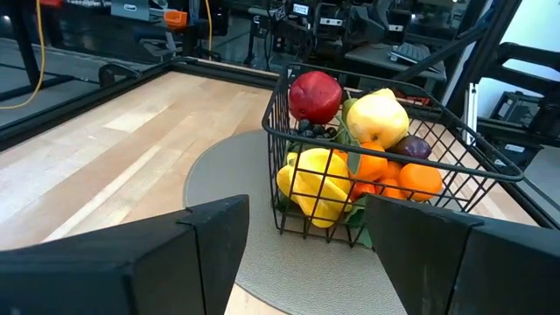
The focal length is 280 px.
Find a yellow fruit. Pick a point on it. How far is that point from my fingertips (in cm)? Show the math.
Where the fingertips would meet: at (309, 210), depth ≈ 11.0 cm
Yellow fruit: at (378, 117), depth ≈ 35.1 cm
Forward = object depth - fingertip depth = 35.1 - 11.0 = 24.1 cm
Right of the fingertips ≈ 10.8 cm
Down from the fingertips ≈ -7.3 cm
Distance = √(forward² + right² + down²) = √(24.1² + 10.8² + (-7.3)²) = 27.4 cm
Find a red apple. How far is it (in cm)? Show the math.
Position in the image: (316, 91)
Edge pixels: (290, 91), (340, 102)
Apparent size = √((340 - 290)² + (102 - 91)²) = 51 px
True size ≈ 8.0 cm
Distance from the camera = focal length × true size / apparent size = 280 × 8.0 / 51 = 43.9 cm
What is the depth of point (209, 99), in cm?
70.0
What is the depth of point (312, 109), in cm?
44.0
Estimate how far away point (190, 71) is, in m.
0.872
